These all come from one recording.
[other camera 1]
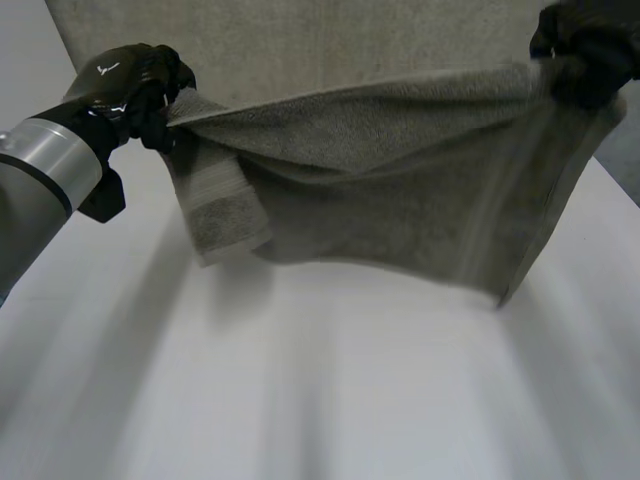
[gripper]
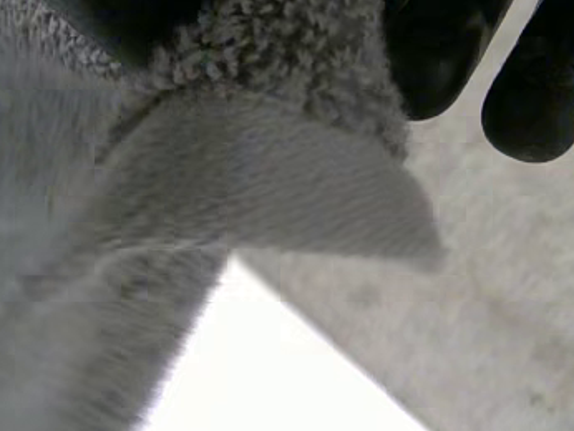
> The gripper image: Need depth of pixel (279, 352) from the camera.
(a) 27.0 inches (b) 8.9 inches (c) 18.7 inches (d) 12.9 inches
(a) 27.0 inches
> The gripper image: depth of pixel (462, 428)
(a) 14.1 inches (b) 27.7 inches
(b) 27.7 inches
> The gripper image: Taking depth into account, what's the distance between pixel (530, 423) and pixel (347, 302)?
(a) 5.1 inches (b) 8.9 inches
(b) 8.9 inches
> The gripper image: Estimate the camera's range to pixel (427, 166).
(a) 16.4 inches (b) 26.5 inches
(b) 26.5 inches
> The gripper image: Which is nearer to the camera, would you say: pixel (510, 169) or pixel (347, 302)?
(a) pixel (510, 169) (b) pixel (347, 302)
(a) pixel (510, 169)
